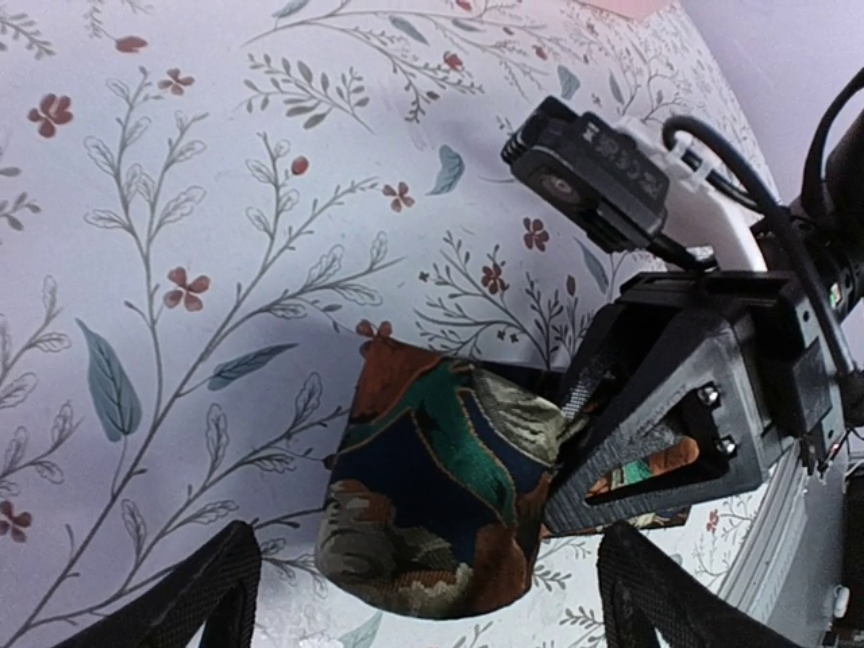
Which direction along the image's vertical axis must the gripper shift to point at the coil side-on? Answer in a sentence.
Nudge it up.
find the forward offset of the coil side-on from the fingertips along the gripper's pointing direction
Tell me briefly.
9mm along the approach axis.
